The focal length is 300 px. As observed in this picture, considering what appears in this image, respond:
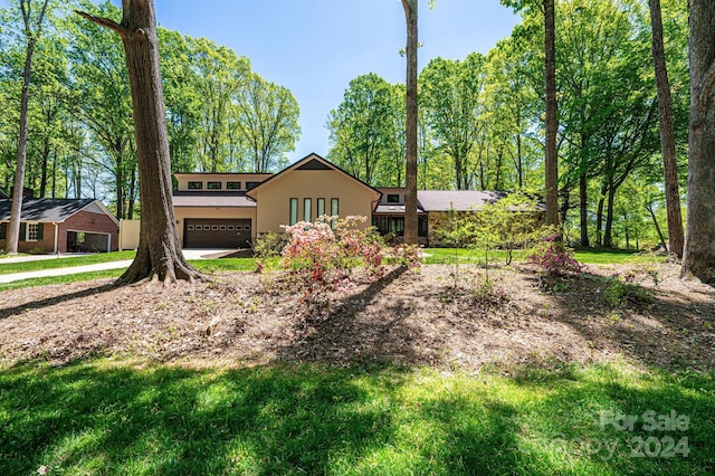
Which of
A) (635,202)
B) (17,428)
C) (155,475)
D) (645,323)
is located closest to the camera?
(155,475)

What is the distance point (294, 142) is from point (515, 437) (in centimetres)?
3493

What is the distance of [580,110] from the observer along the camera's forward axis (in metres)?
18.8

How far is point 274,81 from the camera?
31188 millimetres

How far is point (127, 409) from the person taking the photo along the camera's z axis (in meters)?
2.37

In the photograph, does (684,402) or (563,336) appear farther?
(563,336)

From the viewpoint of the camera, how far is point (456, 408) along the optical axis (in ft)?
7.88

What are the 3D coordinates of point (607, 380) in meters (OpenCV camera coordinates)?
(2.36, 1.35, 2.86)

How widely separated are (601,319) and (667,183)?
6.62 metres

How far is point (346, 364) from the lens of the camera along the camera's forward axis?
126 inches

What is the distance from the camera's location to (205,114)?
2920 cm

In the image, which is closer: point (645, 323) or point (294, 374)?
point (294, 374)

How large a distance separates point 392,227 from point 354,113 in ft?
46.9

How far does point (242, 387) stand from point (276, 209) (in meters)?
15.8

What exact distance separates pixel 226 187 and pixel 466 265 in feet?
71.7

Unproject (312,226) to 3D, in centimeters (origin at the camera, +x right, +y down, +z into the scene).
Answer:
(-88, -23, 588)

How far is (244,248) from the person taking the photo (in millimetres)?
20500

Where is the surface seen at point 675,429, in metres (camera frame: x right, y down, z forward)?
(2.24, 1.35, 2.13)

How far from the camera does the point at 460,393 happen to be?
2625mm

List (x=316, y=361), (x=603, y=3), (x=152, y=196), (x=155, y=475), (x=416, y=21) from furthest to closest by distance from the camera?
(x=603, y=3), (x=416, y=21), (x=152, y=196), (x=316, y=361), (x=155, y=475)

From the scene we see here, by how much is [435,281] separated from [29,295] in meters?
7.72

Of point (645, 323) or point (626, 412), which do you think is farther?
point (645, 323)

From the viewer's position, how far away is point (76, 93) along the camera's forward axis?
21.1 metres
